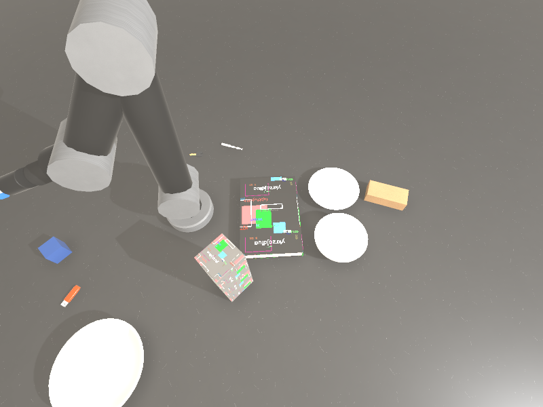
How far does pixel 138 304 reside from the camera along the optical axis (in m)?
0.684

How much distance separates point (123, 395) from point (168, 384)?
8.9cm

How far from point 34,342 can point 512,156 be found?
4.677 ft

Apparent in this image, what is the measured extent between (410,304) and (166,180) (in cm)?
64.0

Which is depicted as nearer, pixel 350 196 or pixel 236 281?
pixel 236 281

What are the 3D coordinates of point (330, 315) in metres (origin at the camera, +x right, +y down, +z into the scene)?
(0.140, 0.268, 0.660)

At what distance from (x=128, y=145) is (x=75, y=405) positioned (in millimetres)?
728

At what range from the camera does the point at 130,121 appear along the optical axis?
46.4 centimetres

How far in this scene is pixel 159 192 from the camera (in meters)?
0.676

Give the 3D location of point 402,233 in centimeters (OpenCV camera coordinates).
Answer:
(36.1, 8.3, 76.0)

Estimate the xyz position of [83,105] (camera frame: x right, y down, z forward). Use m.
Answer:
(-0.287, -0.150, 0.422)

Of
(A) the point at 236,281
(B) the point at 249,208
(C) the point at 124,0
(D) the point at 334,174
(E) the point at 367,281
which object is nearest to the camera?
(C) the point at 124,0

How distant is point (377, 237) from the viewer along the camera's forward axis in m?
0.756

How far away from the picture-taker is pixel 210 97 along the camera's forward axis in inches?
41.75

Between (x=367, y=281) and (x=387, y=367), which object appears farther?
(x=367, y=281)

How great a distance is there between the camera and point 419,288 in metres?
0.686

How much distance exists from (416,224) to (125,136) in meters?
0.985

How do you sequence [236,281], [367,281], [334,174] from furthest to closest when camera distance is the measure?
[334,174]
[367,281]
[236,281]

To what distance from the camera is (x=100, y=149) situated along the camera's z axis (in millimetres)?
496

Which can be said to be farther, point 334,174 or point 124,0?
point 334,174

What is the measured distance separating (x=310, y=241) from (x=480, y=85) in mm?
936

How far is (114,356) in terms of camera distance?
0.625 m

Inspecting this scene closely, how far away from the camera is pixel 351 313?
662mm
